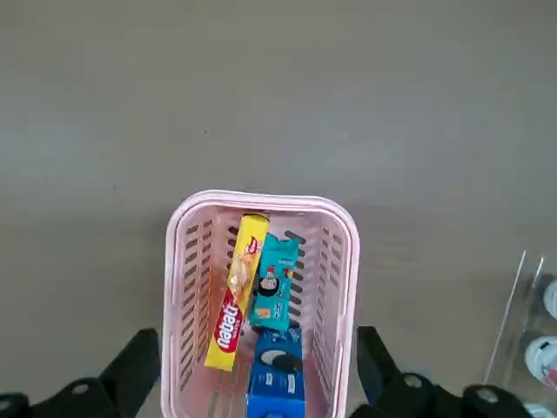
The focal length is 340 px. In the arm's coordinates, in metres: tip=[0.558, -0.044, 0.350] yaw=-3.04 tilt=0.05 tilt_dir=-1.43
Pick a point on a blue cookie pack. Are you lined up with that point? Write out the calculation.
Blue cookie pack: pixel (275, 395)
Where the gripper would land: (275, 234)
Offset right in the picture ~ 0.003 m
Offset up in the picture ~ -0.142 m
Picture right, in the arm's axes = (cos(yaw), sin(yaw)) = (cos(-3.04), sin(-3.04)) = (-0.995, -0.101)
Picture up, in the arm's axes = (-sin(yaw), cos(yaw)) = (0.101, -0.995)
Move = offset right * picture right + offset up * picture up = 0.003 * (-0.995, -0.101) + (-0.142) * (0.101, -0.995) = (-0.017, 0.141) m
Goal = tip + move = (0.558, -0.044) + (-0.017, 0.141) = (0.541, 0.097) m
Distance to move = sqrt((-0.017)**2 + 0.141**2) = 0.142 m
Lined up (within 0.02 m)? 0.142 >= 0.02, so no
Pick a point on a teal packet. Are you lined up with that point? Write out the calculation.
Teal packet: pixel (279, 254)
Where the gripper would land: (275, 234)
Offset right in the picture ~ 0.006 m
Offset up in the picture ~ -0.026 m
Picture right, in the arm's axes = (cos(yaw), sin(yaw)) = (cos(-3.04), sin(-3.04)) = (-0.995, -0.101)
Picture up, in the arm's axes = (-sin(yaw), cos(yaw)) = (0.101, -0.995)
Move = offset right * picture right + offset up * picture up = 0.006 * (-0.995, -0.101) + (-0.026) * (0.101, -0.995) = (-0.009, 0.025) m
Goal = tip + move = (0.558, -0.044) + (-0.009, 0.025) = (0.549, -0.019) m
Distance to move = sqrt((-0.009)**2 + 0.025**2) = 0.027 m
Lined up (within 0.02 m)? 0.027 >= 0.02, so no
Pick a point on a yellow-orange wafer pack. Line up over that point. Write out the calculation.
Yellow-orange wafer pack: pixel (254, 225)
Where the gripper would land: (275, 234)
Offset right in the picture ~ -0.022 m
Offset up in the picture ~ 0.021 m
Picture right, in the arm's axes = (cos(yaw), sin(yaw)) = (cos(-3.04), sin(-3.04)) = (-0.995, -0.101)
Picture up, in the arm's axes = (-sin(yaw), cos(yaw)) = (0.101, -0.995)
Move = offset right * picture right + offset up * picture up = -0.022 * (-0.995, -0.101) + 0.021 * (0.101, -0.995) = (0.024, -0.019) m
Goal = tip + move = (0.558, -0.044) + (0.024, -0.019) = (0.582, -0.063) m
Distance to move = sqrt(0.024**2 + (-0.019)**2) = 0.031 m
Lined up before moving (within 0.02 m)? 0.031 >= 0.02, so no
